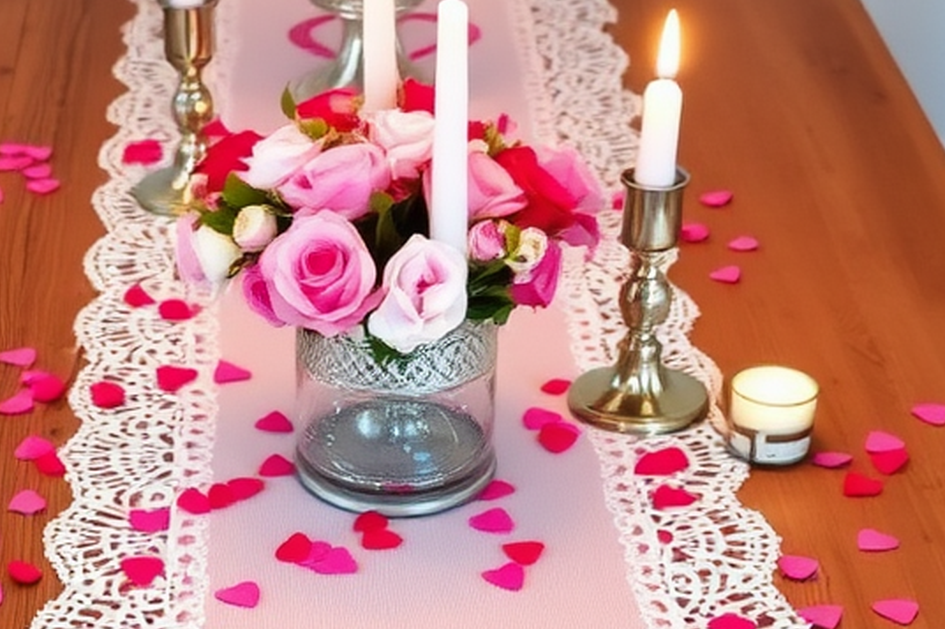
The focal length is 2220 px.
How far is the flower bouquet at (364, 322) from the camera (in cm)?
128.0
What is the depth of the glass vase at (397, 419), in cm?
136.0
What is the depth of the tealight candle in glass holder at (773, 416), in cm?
138.8
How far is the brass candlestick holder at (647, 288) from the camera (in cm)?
144.1
